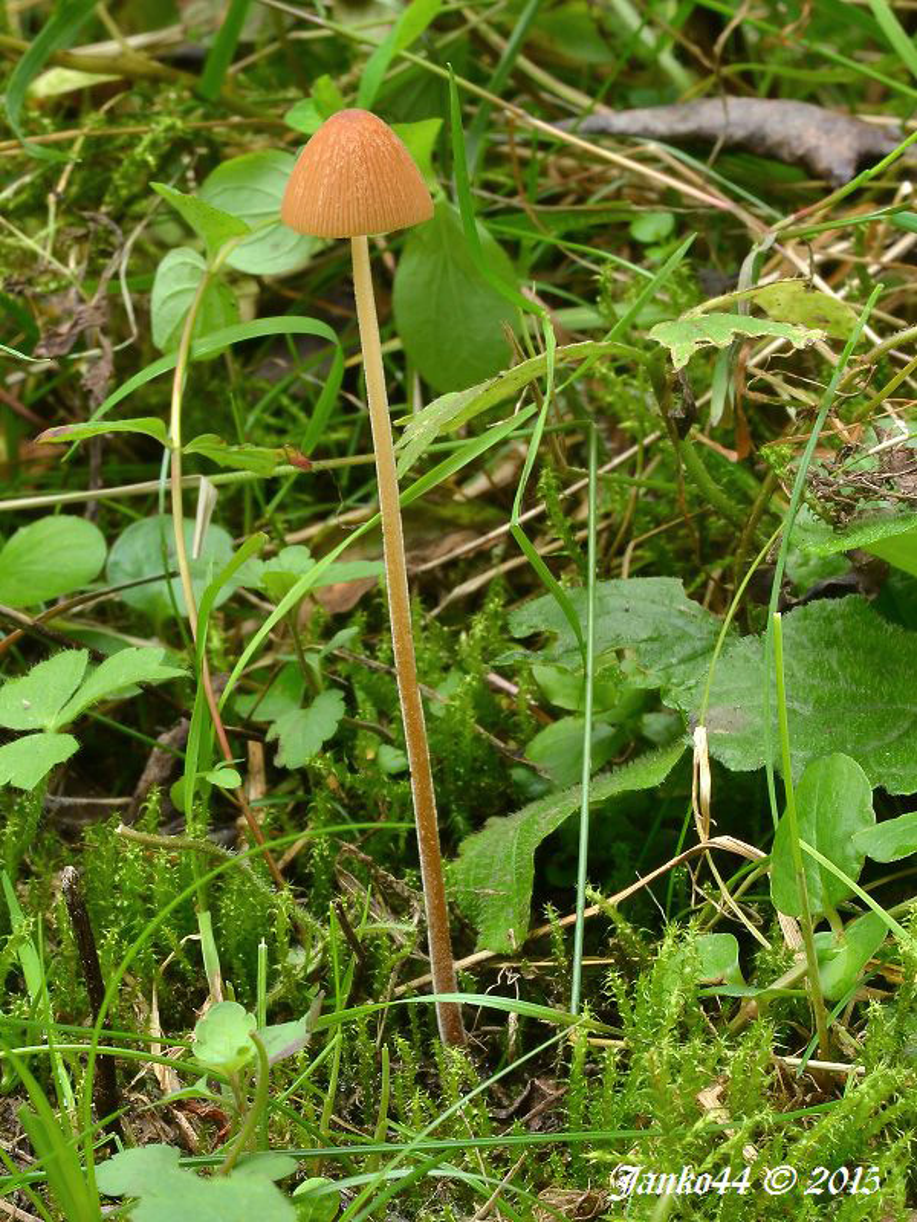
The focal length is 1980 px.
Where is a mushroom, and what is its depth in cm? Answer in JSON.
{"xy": [379, 202], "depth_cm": 27.9}
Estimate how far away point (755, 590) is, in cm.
37.0
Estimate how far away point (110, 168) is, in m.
0.484
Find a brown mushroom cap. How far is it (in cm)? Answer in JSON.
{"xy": [355, 181], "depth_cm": 27.8}
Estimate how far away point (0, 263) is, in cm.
47.2
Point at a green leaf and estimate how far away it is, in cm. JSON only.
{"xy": [517, 840], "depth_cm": 33.4}
